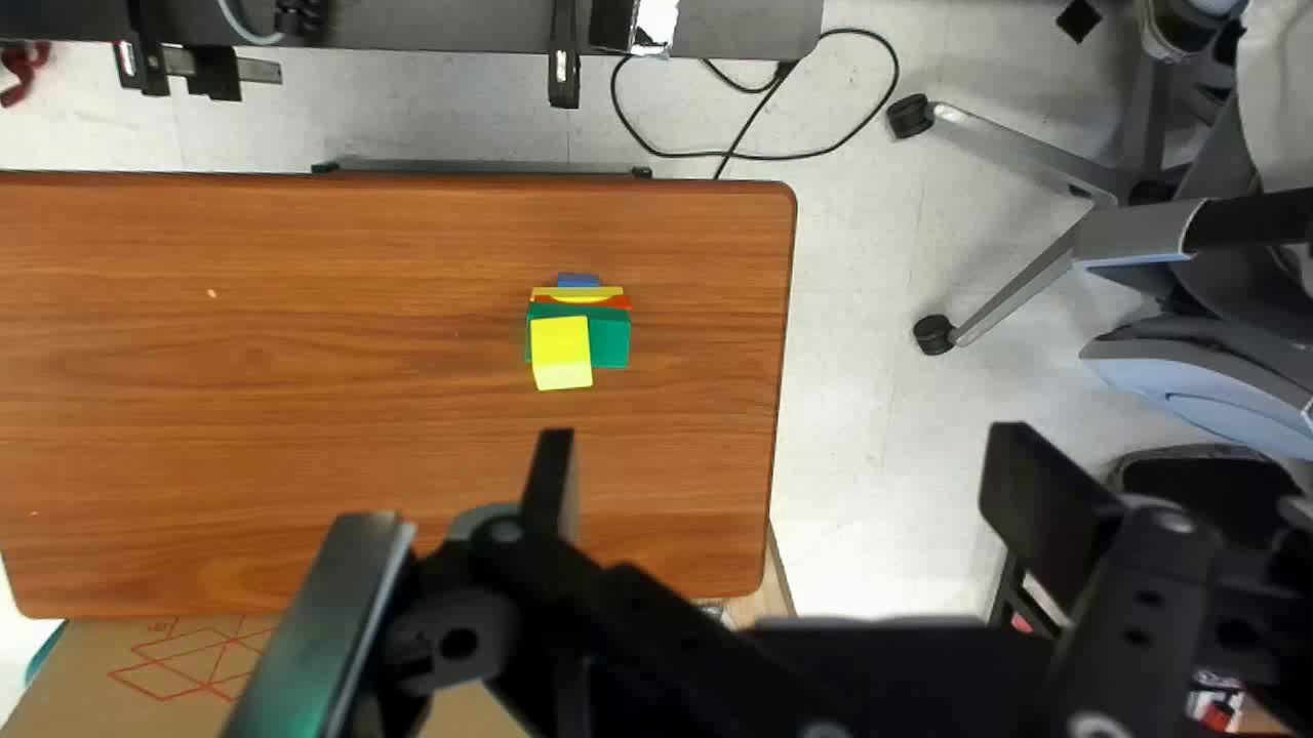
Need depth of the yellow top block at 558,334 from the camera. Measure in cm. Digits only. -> 37.4
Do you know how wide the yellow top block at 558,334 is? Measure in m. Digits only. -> 0.028
